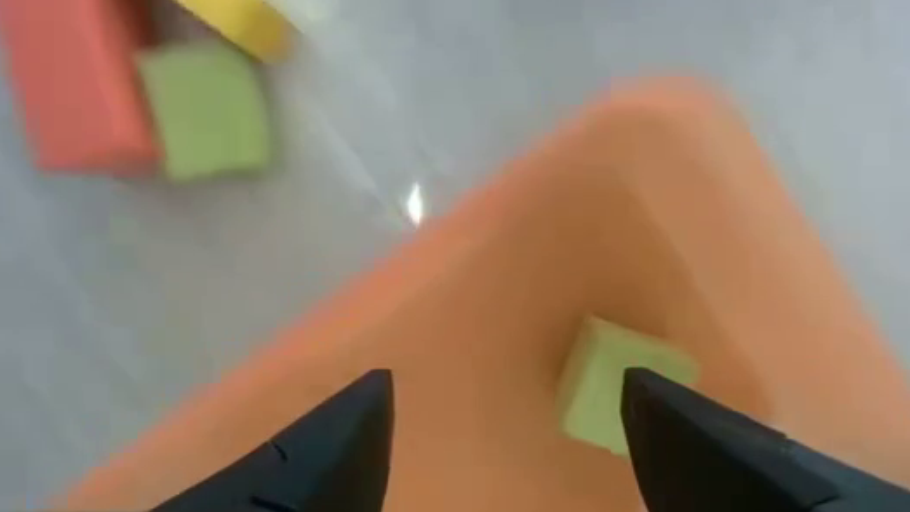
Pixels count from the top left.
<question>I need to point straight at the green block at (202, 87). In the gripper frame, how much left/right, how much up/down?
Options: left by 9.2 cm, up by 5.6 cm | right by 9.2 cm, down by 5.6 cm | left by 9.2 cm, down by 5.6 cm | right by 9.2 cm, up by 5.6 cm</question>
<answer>left by 9.2 cm, up by 5.6 cm</answer>
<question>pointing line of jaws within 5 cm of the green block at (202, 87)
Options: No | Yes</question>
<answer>No</answer>
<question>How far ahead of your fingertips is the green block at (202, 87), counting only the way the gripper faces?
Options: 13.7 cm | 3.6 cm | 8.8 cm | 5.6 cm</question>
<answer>8.8 cm</answer>
